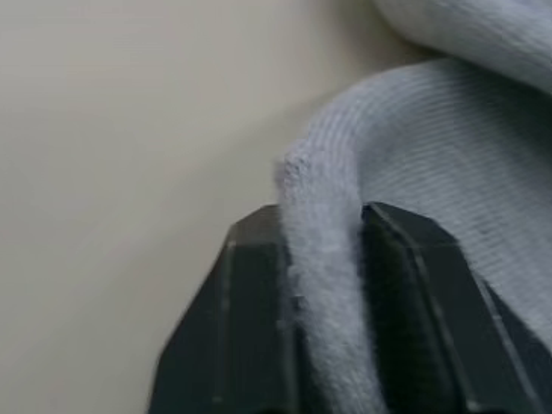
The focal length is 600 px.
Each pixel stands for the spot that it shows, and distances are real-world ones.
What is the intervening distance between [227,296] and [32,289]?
43mm

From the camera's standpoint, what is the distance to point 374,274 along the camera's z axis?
79 millimetres

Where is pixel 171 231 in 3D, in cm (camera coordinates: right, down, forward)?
(-1.7, 0.4, 9.8)

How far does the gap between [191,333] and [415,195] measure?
0.06 metres

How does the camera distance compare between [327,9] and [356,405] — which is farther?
[327,9]

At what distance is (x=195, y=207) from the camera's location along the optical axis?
101 mm

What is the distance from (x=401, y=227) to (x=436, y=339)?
1.9 cm

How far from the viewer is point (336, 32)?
122 millimetres

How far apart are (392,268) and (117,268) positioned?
4.5cm

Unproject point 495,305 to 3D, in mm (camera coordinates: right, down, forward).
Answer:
(24, 11, 67)

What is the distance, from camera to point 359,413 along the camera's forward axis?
6.8 cm

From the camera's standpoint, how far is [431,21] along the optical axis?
11.3cm

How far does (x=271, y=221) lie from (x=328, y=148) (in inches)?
0.63

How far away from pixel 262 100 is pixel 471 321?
0.204ft

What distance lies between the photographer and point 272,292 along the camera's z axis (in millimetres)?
65

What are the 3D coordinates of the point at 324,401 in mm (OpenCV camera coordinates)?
(5, 22, 69)

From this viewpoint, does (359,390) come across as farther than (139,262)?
No

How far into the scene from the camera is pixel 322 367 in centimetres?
7.0

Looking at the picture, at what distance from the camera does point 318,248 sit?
2.99 inches

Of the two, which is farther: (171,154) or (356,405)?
(171,154)

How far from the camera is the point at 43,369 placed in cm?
8.6
